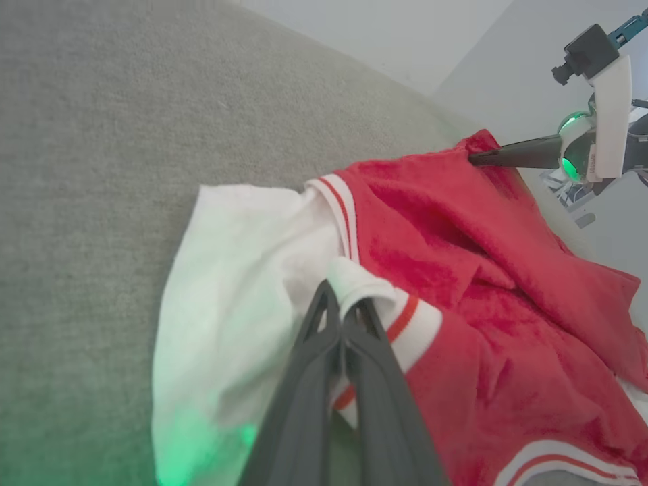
### Quick one: depth of the spot at pixel (x=337, y=92)? Use centimetres. Round it.
24

### Which one is more distant from the lens: the spot at pixel (x=181, y=199) or the spot at pixel (x=238, y=55)?
spot at pixel (x=238, y=55)

### Is the gap between the camera and the spot at pixel (x=399, y=19) smaller than 23 cm?
No

### The spot at pixel (x=183, y=331) is how far from the camera? Use centimetres. Round it.
9

### Is the spot at pixel (x=35, y=213) less than 17 cm out from the lens?
Yes

### What's the distance to the spot at pixel (x=228, y=60) from the camera position? Use centimetres. Round it.
19

### Length of the straight line joining the spot at pixel (x=35, y=213) and the spot at pixel (x=183, y=331)? Use centimetres. Round it.
5

